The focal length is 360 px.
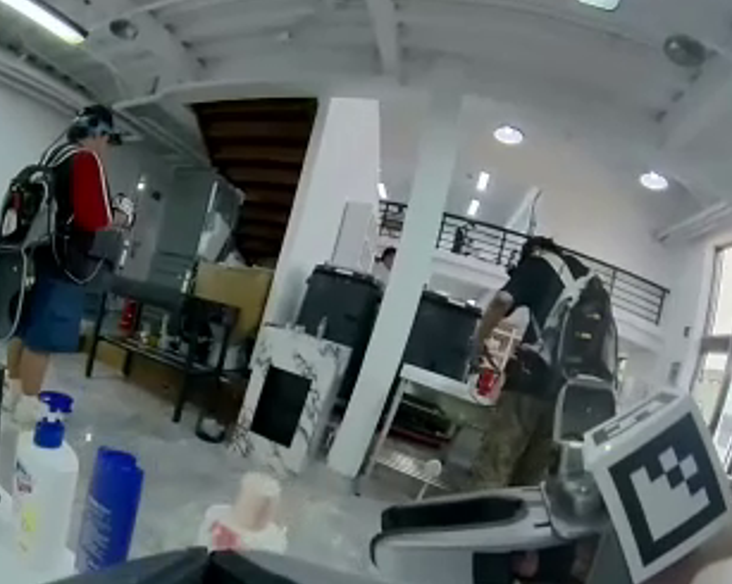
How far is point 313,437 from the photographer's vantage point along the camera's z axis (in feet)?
6.53

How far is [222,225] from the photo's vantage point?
340.6cm

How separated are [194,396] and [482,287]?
7.51 m

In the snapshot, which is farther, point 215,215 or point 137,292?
point 215,215

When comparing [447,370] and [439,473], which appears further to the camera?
[447,370]

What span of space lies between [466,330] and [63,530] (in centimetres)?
271.1

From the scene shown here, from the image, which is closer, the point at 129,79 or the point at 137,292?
the point at 137,292

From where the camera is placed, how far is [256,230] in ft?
15.55

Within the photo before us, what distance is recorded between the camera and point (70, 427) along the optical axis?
1361 millimetres

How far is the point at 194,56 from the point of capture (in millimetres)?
2887

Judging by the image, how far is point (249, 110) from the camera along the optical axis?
339.6cm

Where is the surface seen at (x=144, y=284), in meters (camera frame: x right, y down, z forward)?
(-1.572, -0.117, 2.306)

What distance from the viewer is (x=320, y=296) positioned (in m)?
2.89

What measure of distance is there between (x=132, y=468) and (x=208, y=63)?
148.07 inches

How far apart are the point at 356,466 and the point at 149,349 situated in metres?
1.79

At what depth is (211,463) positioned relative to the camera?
1682 millimetres

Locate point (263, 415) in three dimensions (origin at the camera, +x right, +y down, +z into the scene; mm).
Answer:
(-578, 733, 2003)

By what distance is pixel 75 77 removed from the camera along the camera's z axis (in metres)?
2.88

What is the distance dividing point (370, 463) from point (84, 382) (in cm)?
218.3

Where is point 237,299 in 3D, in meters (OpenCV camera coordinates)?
(-0.982, 0.032, 2.723)

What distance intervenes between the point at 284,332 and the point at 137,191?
389.9 cm
